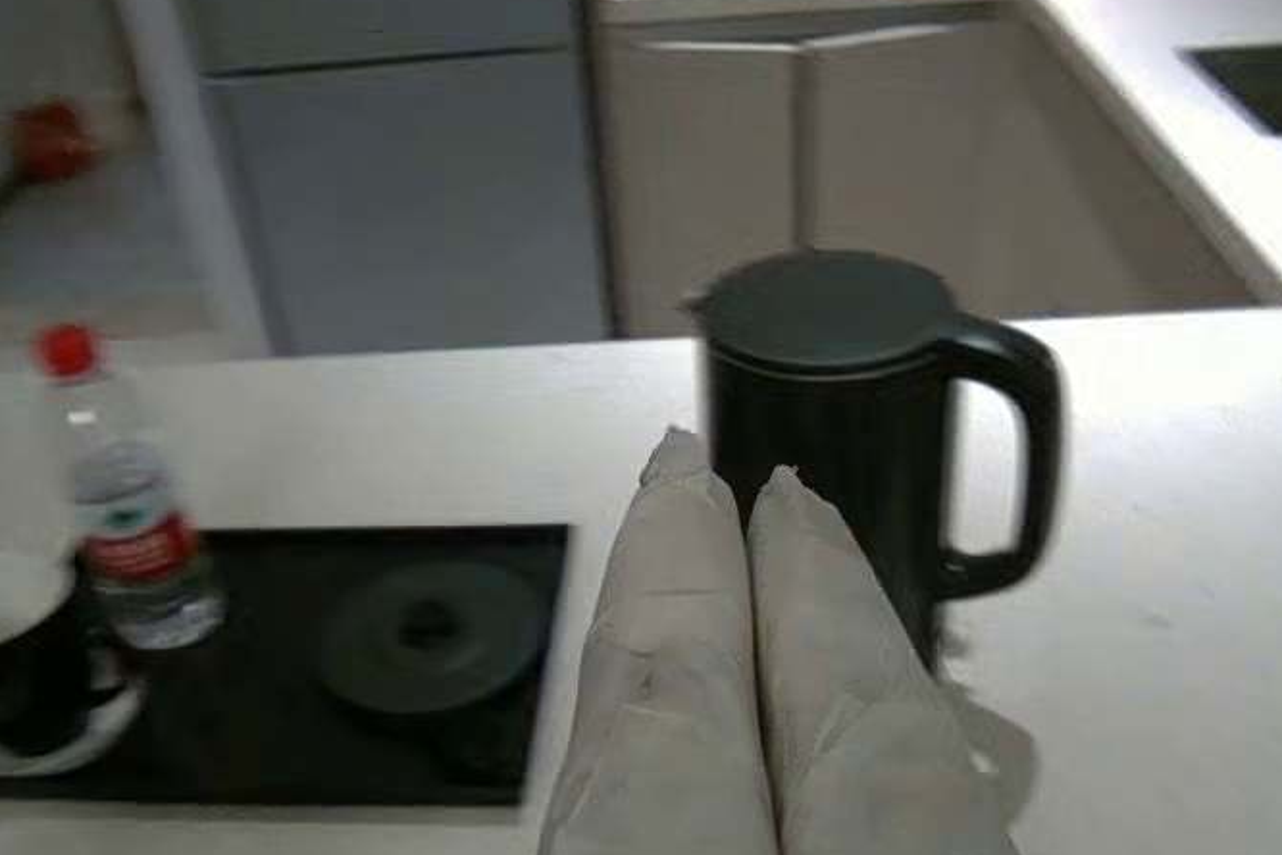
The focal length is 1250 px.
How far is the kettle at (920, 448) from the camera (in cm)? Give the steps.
True span ≈ 21.4 cm
Opposite edges: (717, 279), (1045, 553)
Apparent span = √((1045 − 717)² + (553 − 279)²) = 427 px
Distance = focal length × true span ÷ apparent span = 1250 × 21.4 ÷ 427 = 62.6 cm
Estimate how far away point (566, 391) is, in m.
1.02
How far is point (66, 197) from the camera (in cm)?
384.3
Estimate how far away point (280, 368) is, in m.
1.09
